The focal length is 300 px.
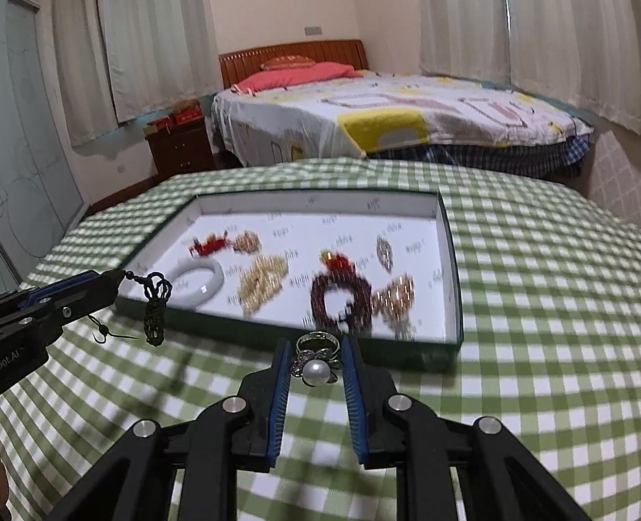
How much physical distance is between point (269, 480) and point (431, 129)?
70.2 cm

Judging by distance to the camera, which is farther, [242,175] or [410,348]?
[242,175]

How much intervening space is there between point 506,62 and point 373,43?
1.444 m

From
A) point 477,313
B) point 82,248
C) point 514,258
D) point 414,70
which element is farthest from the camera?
point 414,70

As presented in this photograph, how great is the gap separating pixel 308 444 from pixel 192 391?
9.4 centimetres

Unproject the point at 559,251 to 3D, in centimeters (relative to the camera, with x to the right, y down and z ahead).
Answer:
(27.6, -1.4, 26.2)

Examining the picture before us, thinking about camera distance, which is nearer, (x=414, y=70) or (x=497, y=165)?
(x=497, y=165)

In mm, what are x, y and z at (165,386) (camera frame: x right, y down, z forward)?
(-119, 95, 191)

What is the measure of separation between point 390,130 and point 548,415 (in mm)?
589

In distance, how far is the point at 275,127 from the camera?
0.854 meters

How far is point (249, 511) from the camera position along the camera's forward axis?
4.66 inches

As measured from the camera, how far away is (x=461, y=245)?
288 mm

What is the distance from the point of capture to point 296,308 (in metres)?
0.243

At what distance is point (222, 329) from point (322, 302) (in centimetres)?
8.1

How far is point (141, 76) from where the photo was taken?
5.464ft

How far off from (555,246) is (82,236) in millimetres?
773

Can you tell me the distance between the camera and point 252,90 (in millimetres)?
1784

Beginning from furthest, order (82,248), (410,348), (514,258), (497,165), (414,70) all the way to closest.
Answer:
1. (414,70)
2. (497,165)
3. (82,248)
4. (514,258)
5. (410,348)

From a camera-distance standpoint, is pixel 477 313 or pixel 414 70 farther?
pixel 414 70

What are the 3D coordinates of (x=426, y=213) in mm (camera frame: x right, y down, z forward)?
(123, -55, 329)

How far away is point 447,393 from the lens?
16.7 centimetres

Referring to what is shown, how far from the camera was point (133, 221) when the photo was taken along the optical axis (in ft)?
1.482

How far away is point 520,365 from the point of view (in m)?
0.170
